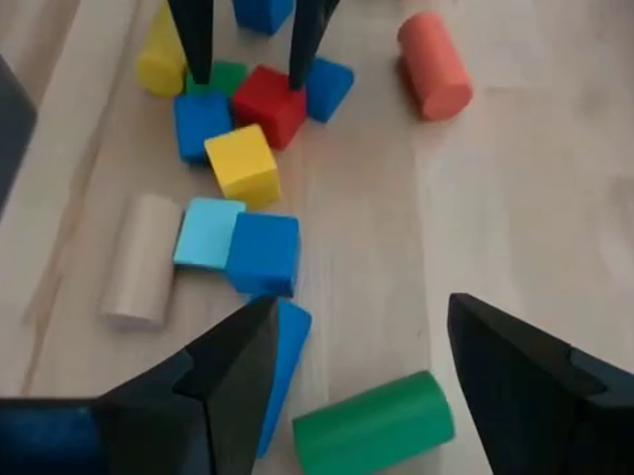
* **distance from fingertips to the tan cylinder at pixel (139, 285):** 12 cm
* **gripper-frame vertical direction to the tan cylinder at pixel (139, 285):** down
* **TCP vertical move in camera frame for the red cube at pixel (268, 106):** up
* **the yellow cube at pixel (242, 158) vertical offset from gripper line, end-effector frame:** up by 2 cm
